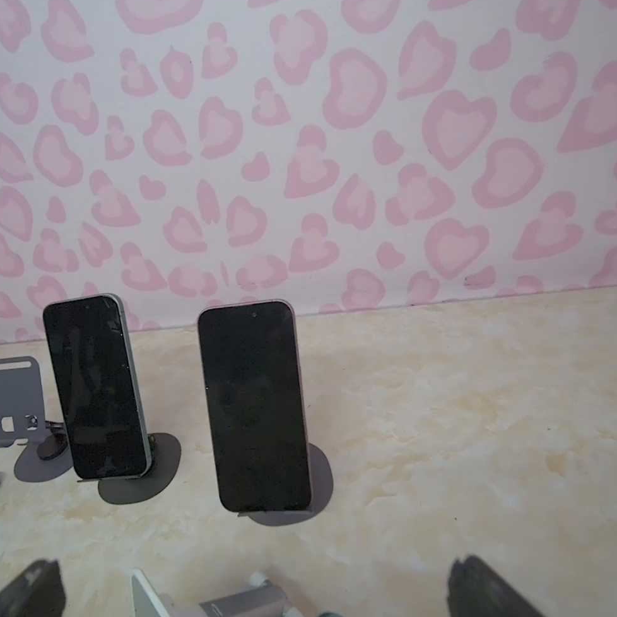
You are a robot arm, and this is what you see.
Suppose someone mistakenly exchanged the positions of the dark phone at (x=256, y=406) and the teal-edged phone at (x=98, y=387). Would the teal-edged phone at (x=98, y=387) end up on the left or right of the dark phone at (x=256, y=406) from this camera's view?
Answer:
right
Between the teal-edged phone at (x=98, y=387) and the dark phone at (x=256, y=406), which has the smaller pixel column number, counting from the image's left edge: the teal-edged phone at (x=98, y=387) or the dark phone at (x=256, y=406)?
Answer:
the teal-edged phone
